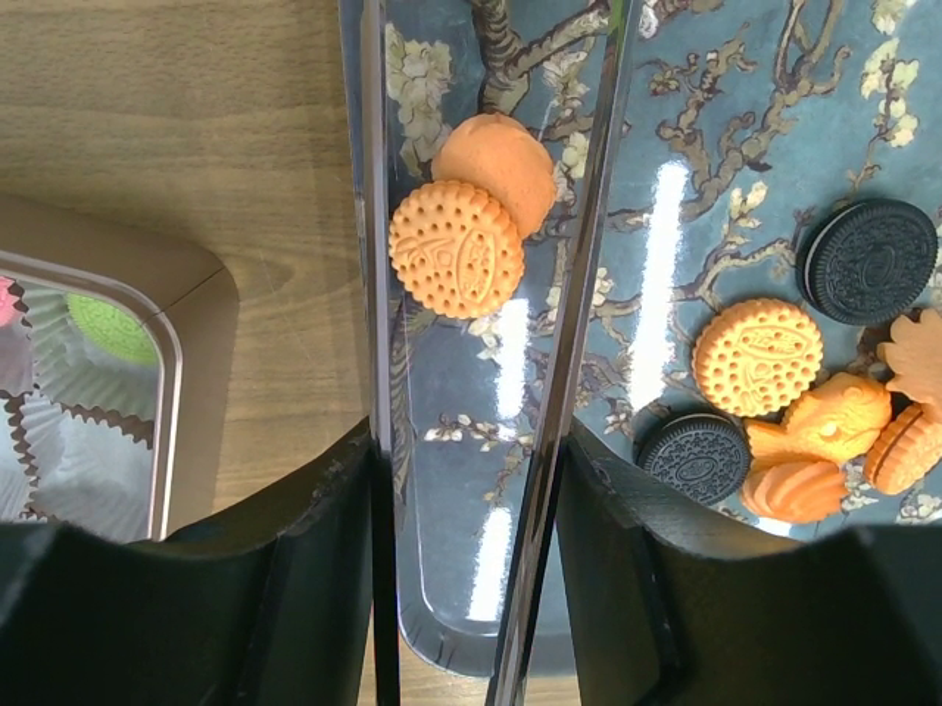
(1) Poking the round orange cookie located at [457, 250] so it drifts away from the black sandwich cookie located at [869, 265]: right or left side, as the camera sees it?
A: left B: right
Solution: B
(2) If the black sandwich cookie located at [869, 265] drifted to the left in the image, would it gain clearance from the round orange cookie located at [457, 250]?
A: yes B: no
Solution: B
